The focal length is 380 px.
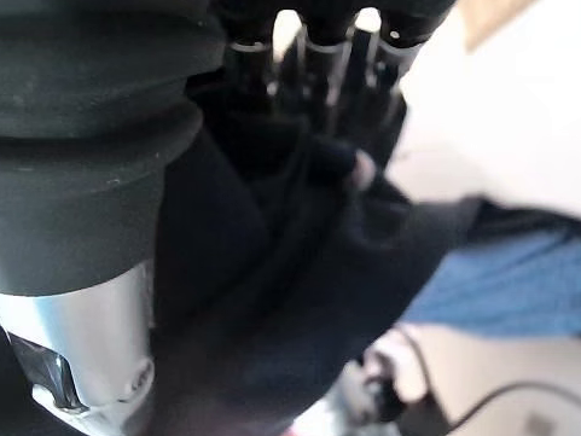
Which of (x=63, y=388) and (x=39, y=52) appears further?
(x=63, y=388)

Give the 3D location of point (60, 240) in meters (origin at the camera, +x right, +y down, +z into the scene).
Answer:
(-0.037, 0.004, 0.059)

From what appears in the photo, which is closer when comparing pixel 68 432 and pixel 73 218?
pixel 73 218

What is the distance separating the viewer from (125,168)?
0.056 meters

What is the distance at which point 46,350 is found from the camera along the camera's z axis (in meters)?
0.068

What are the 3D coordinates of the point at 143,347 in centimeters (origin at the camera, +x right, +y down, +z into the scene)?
(-3.2, 2.8, 7.9)

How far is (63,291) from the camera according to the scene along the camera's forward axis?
62 mm

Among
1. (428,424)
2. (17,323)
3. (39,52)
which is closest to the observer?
(39,52)

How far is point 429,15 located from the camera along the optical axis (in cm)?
10.6

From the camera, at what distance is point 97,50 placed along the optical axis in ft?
0.152

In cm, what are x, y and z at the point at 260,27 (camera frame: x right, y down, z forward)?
(-0.9, -5.7, 11.5)

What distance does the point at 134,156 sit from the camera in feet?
0.186

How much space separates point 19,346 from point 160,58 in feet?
0.192

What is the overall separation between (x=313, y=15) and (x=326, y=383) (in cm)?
10.5

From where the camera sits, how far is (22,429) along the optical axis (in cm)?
8.3

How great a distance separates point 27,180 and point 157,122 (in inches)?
0.80

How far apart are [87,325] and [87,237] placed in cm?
1.9

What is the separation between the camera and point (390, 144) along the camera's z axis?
179mm

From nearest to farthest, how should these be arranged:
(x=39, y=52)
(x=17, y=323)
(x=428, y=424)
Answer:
(x=39, y=52) → (x=17, y=323) → (x=428, y=424)

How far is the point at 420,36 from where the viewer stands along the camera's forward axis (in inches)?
4.80

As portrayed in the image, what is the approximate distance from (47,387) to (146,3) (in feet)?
0.237

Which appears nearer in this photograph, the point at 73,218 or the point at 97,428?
the point at 73,218

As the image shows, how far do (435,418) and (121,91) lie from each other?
245mm
